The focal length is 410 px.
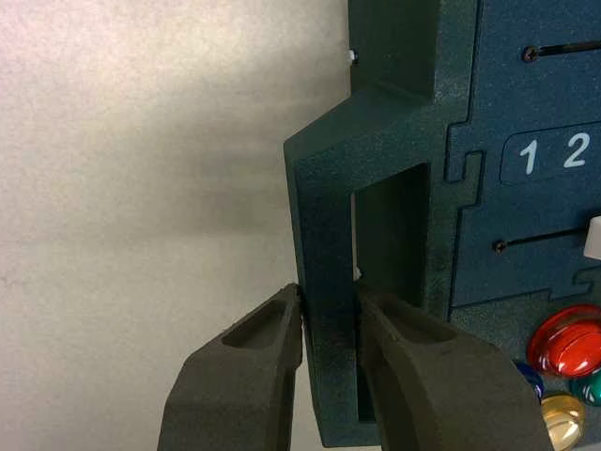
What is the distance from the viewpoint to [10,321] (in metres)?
0.208

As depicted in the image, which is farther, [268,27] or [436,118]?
[268,27]

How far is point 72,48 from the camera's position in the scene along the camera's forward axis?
159 mm

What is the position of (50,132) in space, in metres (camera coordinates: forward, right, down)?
(0.171, -0.106, -0.040)

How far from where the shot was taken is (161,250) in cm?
20.5

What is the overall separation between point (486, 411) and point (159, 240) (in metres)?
0.169

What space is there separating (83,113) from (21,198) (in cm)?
5.1

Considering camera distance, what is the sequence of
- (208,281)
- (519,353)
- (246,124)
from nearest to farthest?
(519,353) < (246,124) < (208,281)

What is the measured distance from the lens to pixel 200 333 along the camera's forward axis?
233mm

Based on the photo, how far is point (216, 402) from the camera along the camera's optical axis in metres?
0.070

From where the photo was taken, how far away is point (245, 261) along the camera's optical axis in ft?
0.710

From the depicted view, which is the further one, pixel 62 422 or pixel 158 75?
pixel 62 422

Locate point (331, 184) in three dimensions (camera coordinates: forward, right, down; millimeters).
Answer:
(107, 8, -11)

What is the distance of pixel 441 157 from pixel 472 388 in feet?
0.201

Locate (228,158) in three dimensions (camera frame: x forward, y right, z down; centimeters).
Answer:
(18.9, -3.3, -3.1)

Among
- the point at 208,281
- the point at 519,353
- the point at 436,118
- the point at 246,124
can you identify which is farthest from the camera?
the point at 208,281

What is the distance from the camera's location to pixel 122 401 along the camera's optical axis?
24.6 centimetres

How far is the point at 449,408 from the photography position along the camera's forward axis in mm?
70

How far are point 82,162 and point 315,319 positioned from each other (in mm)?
128

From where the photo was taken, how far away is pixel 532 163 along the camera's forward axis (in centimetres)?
11.6

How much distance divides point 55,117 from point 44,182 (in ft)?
0.100

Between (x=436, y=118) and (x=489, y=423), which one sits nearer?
(x=489, y=423)

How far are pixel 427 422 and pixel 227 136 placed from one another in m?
0.146
